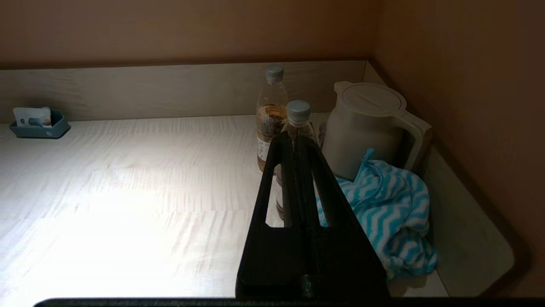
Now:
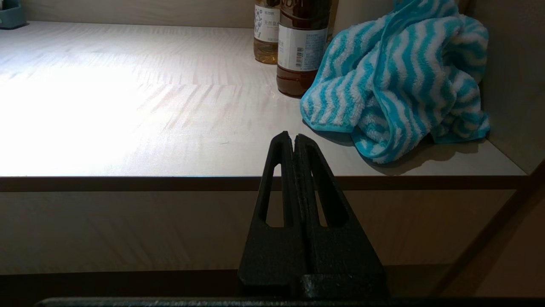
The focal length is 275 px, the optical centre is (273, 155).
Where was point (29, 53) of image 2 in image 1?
[80, 174]
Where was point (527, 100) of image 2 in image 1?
[456, 262]
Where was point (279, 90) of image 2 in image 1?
[279, 216]
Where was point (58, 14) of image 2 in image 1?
[92, 115]
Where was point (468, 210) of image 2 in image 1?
out of view
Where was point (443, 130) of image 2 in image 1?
[397, 275]
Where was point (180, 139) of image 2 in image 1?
[208, 283]
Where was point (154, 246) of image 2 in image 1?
out of view
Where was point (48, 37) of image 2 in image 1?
[90, 148]
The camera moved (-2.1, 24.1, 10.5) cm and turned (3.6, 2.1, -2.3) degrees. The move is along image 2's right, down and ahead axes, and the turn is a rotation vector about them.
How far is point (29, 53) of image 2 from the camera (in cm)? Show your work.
Same point in image 1: (80, 174)
Lens distortion: small
With the camera's turn undone = (80, 174) rotated by (-3.6, -2.1, 2.3) degrees = (62, 184)
Disparity in y = 184 - 53 = 131 px
Pixels from centre = 184 - 155 = 29 px
Depth = (focal length · move down - pixels from centre · move ahead) / disparity = (275 · 24.1 - 29 · 10.5) / 131 = (6627.5 - 304.5) / 131 = 6323 / 131 = 48.3 cm
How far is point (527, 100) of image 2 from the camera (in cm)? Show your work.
Same point in image 1: (456, 262)
Lens distortion: small
With the camera's turn undone = (456, 262) rotated by (-3.6, -2.1, 2.3) degrees = (442, 287)
Disparity in y = 287 - 100 = 187 px
Pixels from centre = 287 - 155 = 132 px
Depth = (focal length · move down - pixels from centre · move ahead) / disparity = (275 · 24.1 - 132 · 10.5) / 187 = (6627.5 - 1386) / 187 = 5241.5 / 187 = 28.0 cm
